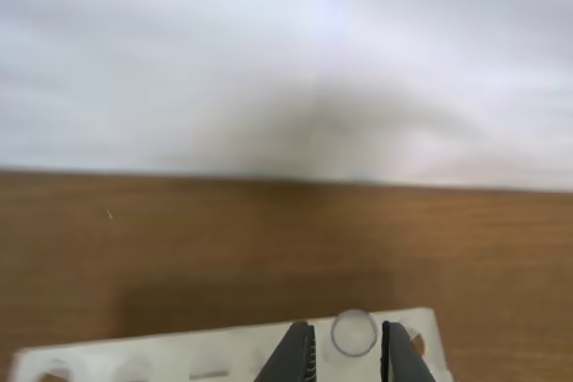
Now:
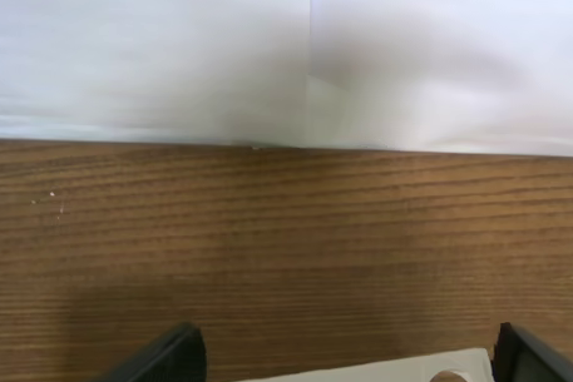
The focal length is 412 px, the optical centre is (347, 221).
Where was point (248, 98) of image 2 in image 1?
[268, 141]
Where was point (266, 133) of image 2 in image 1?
[279, 168]
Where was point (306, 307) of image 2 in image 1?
[310, 302]
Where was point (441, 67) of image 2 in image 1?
[413, 120]
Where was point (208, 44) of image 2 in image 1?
[242, 103]
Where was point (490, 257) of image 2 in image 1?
[456, 266]
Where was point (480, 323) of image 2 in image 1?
[447, 317]
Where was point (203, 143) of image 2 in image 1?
[229, 176]
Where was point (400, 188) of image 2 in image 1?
[385, 212]
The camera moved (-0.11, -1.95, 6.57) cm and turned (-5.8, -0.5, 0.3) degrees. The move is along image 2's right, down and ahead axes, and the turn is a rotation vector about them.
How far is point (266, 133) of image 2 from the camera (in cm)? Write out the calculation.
Match in image 1: (279, 168)
Lens distortion: small
Corrected for the turn = (279, 168) rotated by (5.8, 0.5, -0.3) degrees = (281, 125)
Shift in x = 281 − 266 = 15 px
Pixels from centre = 281 − 347 = -66 px
Depth = (focal length × move right − pixels from centre × move ahead) ÷ shift = (412 × (-0.11) − (-66) × 6.57) ÷ 15 = (-45.32 − (-433.62)) ÷ 15 = 388.3 ÷ 15 = 25.9 cm
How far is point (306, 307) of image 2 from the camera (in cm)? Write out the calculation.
Match in image 1: (310, 302)
Lens distortion: small
Corrected for the turn = (310, 302) rotated by (5.8, 0.5, -0.3) degrees = (314, 260)
Shift in y = 260 − 307 = -47 px
Pixels from centre = 260 − 221 = 39 px
Depth = (focal length × move down − pixels from centre × move ahead) ÷ shift = (412 × (-1.95) − 39 × 6.57) ÷ (-47) = (-803.4 − 256.23) ÷ (-47) = -1059.63 ÷ (-47) = 22.5 cm
